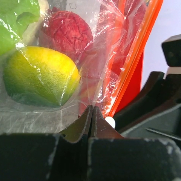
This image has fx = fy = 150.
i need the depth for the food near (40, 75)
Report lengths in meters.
0.12
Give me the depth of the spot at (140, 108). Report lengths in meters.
0.19
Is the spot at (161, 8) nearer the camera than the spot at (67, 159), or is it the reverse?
spot at (67, 159)
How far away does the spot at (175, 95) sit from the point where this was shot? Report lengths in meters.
0.16
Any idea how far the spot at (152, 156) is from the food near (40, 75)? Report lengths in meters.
0.11
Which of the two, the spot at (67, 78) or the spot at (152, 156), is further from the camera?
spot at (67, 78)
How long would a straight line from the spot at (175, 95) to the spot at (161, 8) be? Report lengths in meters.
0.80
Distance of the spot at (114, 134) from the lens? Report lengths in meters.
0.08
